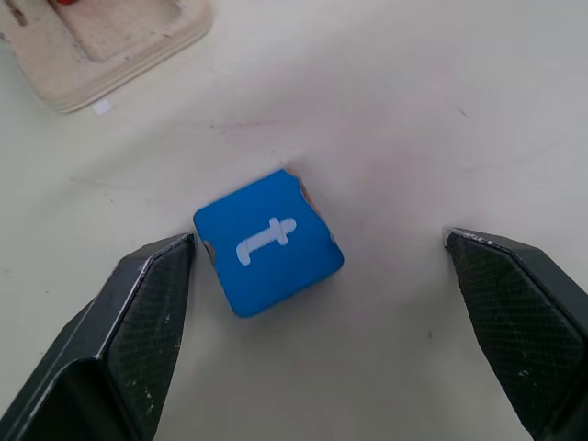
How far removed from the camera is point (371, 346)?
3.68 inches

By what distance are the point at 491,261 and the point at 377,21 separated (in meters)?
0.09

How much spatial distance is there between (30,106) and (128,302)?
0.311ft

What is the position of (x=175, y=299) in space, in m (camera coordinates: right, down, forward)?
(-0.026, 0.018, 0.082)

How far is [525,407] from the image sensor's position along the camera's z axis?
0.07 meters

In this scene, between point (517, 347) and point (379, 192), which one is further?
point (379, 192)

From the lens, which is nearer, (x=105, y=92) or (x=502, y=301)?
(x=502, y=301)

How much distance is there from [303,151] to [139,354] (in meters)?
0.07

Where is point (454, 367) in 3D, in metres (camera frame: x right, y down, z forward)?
(0.041, 0.037, 0.089)

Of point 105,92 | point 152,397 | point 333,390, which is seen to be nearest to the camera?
point 152,397

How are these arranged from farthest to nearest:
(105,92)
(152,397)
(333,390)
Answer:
(105,92) > (333,390) > (152,397)

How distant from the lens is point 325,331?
0.10 m

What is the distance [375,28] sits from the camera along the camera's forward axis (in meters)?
0.12

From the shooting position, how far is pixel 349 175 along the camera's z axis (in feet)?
0.36

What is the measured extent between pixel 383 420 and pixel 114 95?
0.408 ft

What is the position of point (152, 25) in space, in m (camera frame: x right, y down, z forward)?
(-0.046, -0.066, 0.120)

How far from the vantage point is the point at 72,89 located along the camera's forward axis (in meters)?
0.12

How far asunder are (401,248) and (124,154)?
8.9cm

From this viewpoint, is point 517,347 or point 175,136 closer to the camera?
point 517,347

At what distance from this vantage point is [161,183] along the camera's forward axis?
110 mm

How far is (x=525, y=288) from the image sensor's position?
0.07m

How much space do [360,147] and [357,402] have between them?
0.07 meters

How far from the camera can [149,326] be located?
69 millimetres
